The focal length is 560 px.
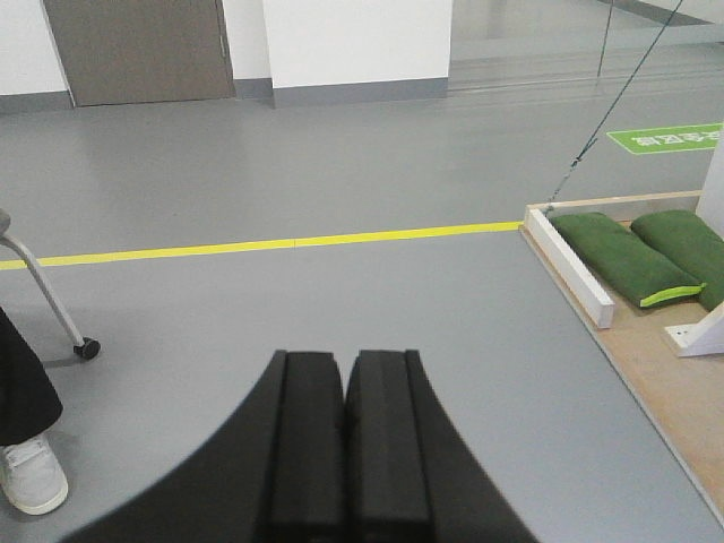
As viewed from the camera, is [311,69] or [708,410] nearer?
[708,410]

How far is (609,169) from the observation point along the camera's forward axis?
2266mm

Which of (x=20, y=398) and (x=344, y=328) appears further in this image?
(x=344, y=328)

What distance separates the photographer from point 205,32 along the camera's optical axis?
3.062 m

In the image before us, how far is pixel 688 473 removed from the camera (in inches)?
42.03

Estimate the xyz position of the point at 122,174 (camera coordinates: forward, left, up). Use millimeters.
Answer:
(2411, 967, 309)

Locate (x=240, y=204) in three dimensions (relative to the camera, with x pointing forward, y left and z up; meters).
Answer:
(2.125, 0.409, 0.161)

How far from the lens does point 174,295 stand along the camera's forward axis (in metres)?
1.647

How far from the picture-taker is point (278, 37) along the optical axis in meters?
2.873

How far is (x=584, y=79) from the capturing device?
3216mm

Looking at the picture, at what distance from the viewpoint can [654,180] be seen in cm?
216.0

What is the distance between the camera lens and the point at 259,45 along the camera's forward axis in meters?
3.111

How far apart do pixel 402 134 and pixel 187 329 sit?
60.51 inches

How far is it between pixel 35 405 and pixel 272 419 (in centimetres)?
117.7

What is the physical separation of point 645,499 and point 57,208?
2.117 meters

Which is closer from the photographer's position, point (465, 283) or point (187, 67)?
point (465, 283)

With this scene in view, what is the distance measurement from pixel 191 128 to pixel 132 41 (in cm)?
67.0

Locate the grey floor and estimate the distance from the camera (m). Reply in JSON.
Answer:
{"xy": [339, 283], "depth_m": 1.653}
